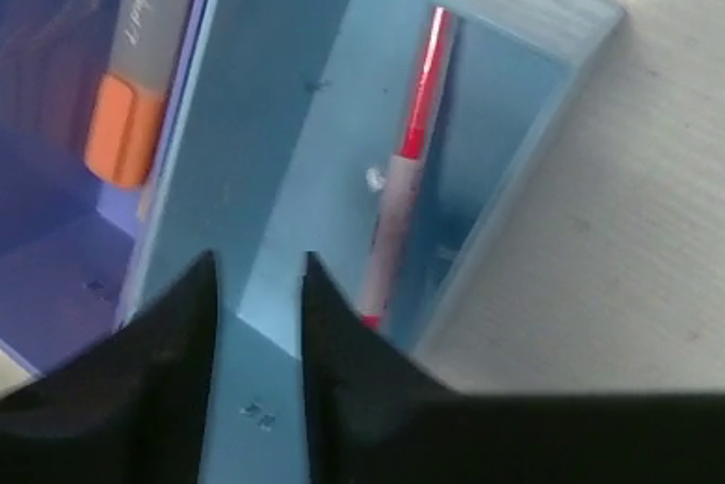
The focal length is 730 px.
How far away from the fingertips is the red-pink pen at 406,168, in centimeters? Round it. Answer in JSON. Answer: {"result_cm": 7}
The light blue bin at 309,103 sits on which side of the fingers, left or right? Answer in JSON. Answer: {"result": "right"}
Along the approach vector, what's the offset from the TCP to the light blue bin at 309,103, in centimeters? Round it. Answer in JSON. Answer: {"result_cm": 8}
